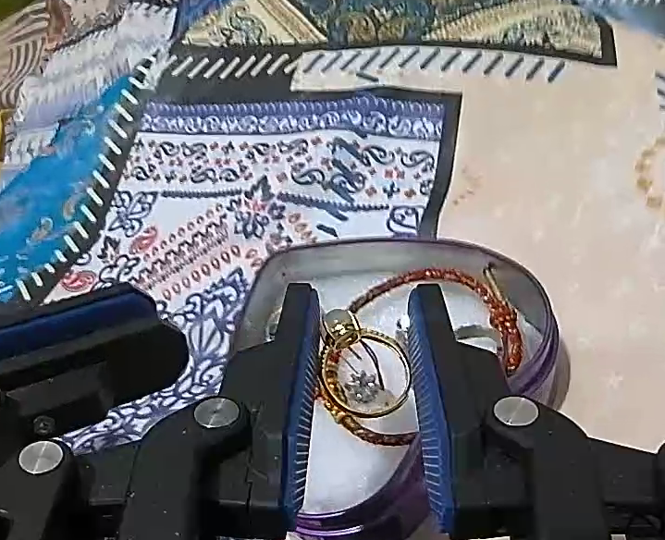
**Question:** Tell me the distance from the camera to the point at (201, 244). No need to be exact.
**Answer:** 10 inches

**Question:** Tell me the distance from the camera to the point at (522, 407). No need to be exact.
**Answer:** 3 inches

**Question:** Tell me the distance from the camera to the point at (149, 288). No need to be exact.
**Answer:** 10 inches

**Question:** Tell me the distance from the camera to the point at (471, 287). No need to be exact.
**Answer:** 7 inches

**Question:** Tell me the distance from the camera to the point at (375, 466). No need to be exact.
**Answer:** 6 inches

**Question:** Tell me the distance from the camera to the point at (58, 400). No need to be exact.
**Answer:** 4 inches

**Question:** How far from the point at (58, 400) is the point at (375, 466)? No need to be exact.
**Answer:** 3 inches

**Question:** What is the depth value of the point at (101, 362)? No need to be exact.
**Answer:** 5 inches

